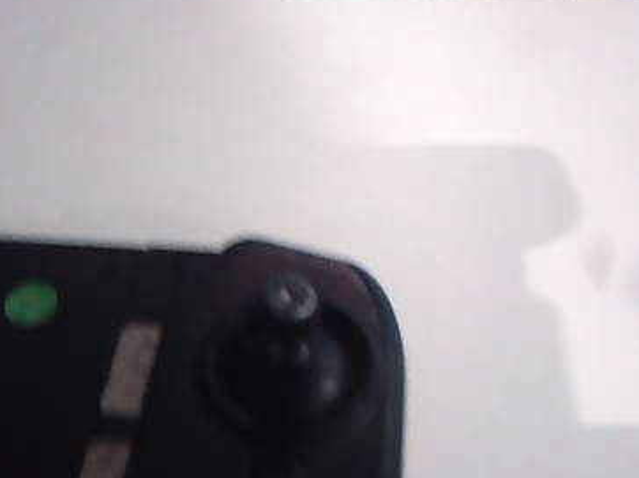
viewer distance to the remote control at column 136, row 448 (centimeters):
13.4
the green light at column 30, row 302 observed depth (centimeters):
15.9
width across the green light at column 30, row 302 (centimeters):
1.0
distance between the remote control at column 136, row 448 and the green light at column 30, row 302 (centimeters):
4.4
